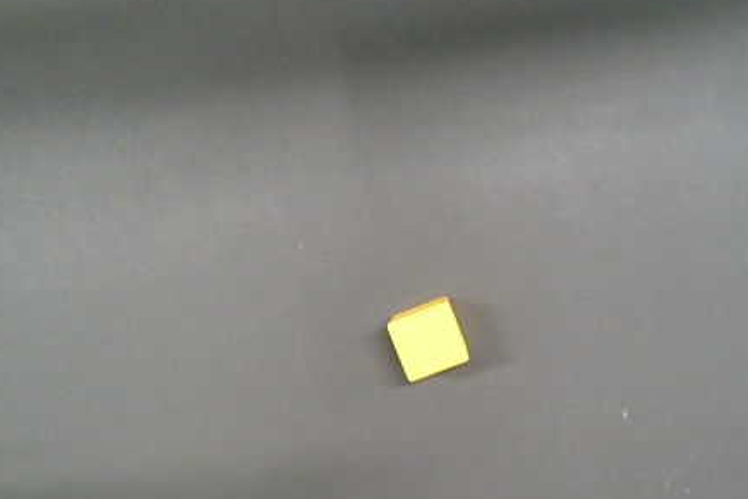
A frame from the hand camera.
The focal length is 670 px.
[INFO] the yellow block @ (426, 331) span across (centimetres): 5.2
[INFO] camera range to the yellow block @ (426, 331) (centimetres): 51.7
